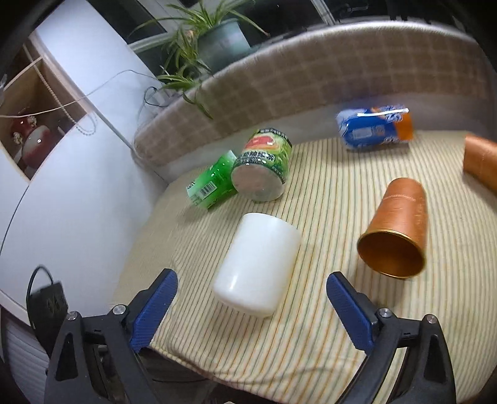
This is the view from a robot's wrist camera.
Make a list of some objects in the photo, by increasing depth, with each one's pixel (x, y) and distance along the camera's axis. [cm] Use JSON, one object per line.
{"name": "brown leather cup", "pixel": [393, 244], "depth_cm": 15.7}
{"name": "white plastic bottle", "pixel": [254, 275], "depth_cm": 17.0}
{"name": "blue snack package", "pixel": [358, 128], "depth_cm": 22.5}
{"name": "green labeled jar", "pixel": [260, 173], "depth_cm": 25.3}
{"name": "green plastic package", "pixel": [215, 184], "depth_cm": 33.6}

